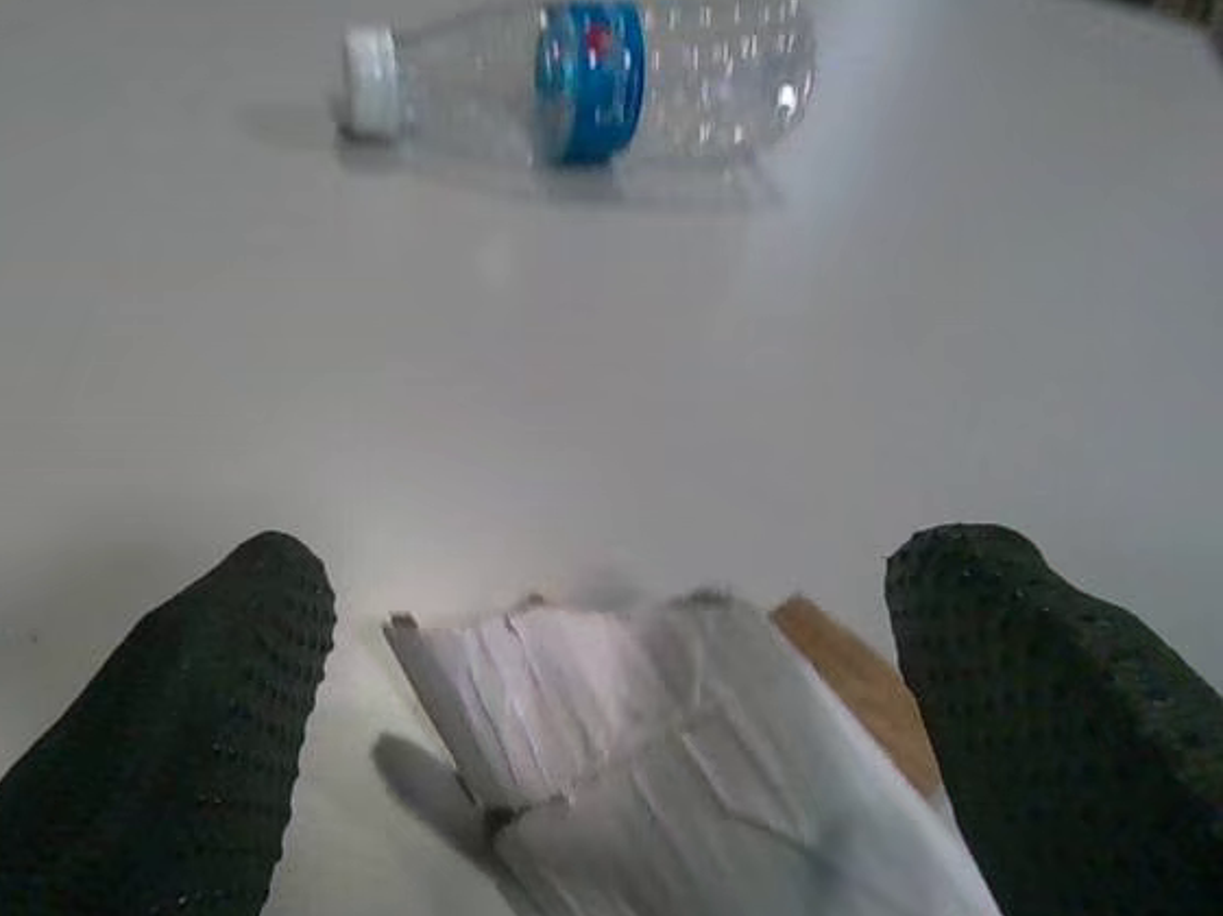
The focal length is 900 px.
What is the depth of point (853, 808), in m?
0.142
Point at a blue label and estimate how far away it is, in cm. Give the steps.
Position in the image: (591, 57)
Opposite edges: (537, 82), (644, 82)
Span in the image = 644 − 537 = 107 px
True span ≈ 3.2 cm
Distance from the camera = focal length × true span ÷ span in the image = 900 × 3.2 ÷ 107 = 26.9 cm
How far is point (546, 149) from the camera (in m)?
0.287
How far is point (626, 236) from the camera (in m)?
0.272
